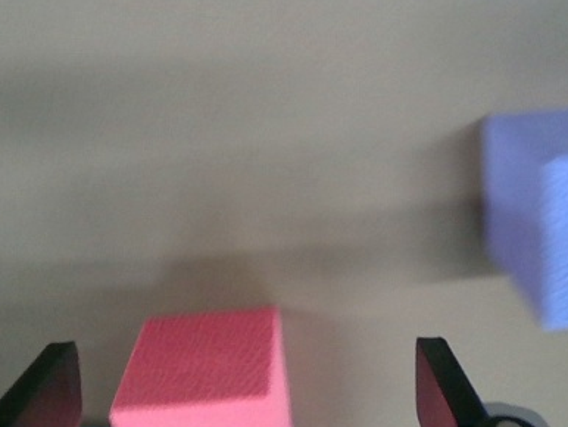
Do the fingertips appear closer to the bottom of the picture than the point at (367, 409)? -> no
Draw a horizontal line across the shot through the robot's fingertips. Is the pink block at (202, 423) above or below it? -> below
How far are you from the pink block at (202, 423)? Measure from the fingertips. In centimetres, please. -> 6.6 cm
